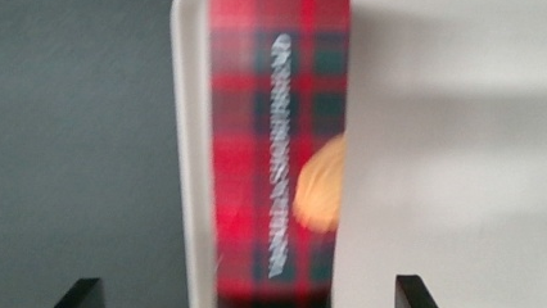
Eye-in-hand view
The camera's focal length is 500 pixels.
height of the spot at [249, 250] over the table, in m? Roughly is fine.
0.10 metres

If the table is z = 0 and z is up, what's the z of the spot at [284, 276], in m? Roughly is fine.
0.10 metres

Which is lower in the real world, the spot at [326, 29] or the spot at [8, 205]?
the spot at [8, 205]

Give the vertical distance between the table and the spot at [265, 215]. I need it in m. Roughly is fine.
0.10 metres

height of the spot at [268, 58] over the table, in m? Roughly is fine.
0.10 metres

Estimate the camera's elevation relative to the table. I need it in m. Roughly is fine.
0.25 metres

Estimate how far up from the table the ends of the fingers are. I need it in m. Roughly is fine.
0.09 metres

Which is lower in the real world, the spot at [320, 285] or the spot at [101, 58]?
the spot at [101, 58]

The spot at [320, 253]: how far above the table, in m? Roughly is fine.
0.10 metres

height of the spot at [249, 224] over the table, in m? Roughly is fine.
0.10 metres

